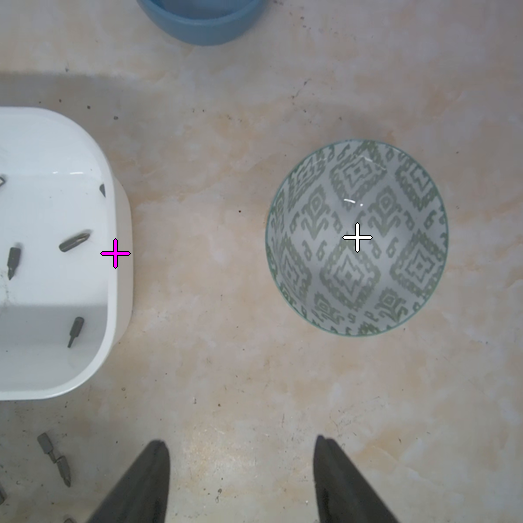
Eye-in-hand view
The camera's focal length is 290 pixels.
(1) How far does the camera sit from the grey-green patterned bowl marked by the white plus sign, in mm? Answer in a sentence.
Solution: I'd estimate 233mm.
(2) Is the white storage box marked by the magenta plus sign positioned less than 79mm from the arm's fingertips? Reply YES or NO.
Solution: NO
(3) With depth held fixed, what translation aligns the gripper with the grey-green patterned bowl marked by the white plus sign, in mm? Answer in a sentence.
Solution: Go 89mm to the right and 7mm up.
